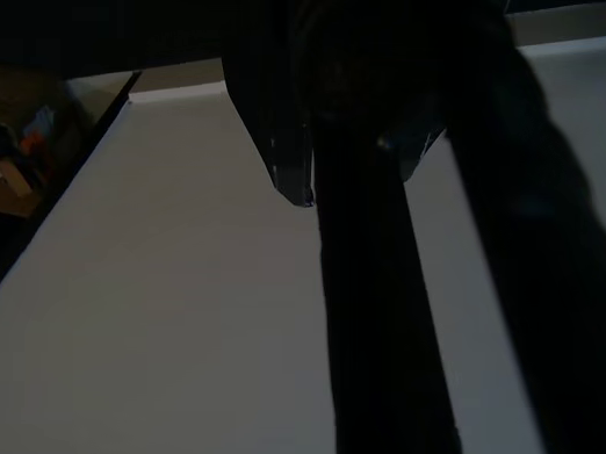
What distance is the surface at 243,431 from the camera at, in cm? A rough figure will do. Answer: 38 cm
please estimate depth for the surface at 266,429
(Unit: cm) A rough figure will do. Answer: 38 cm
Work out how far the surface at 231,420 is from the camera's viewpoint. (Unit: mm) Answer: 388 mm
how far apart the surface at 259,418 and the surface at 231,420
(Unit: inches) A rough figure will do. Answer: 1 in
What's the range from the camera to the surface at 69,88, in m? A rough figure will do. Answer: 0.87 m
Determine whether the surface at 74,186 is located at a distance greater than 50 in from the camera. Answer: nope
